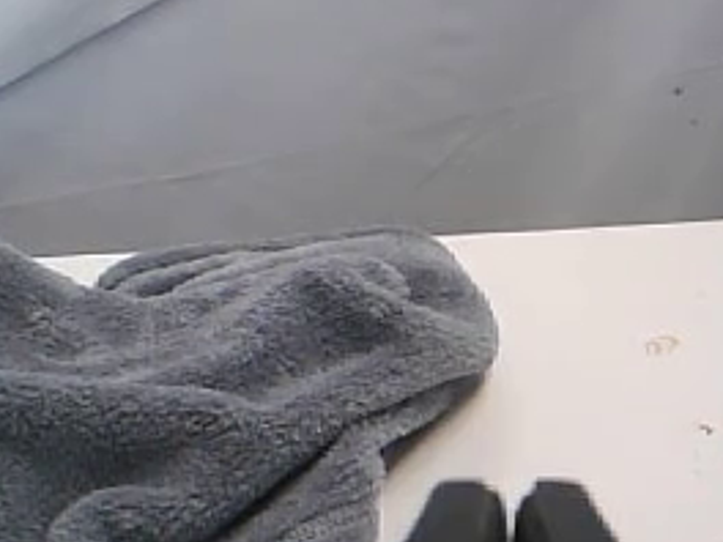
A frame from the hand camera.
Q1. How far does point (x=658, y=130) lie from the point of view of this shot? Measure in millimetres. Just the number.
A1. 1245

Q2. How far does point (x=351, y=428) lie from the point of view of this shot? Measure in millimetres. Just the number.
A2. 494

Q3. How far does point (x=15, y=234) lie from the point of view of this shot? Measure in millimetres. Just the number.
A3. 1333

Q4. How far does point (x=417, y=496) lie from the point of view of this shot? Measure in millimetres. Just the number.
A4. 495

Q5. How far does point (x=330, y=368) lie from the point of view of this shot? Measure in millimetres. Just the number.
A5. 512

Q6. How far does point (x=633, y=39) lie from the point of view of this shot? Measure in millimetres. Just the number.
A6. 1211

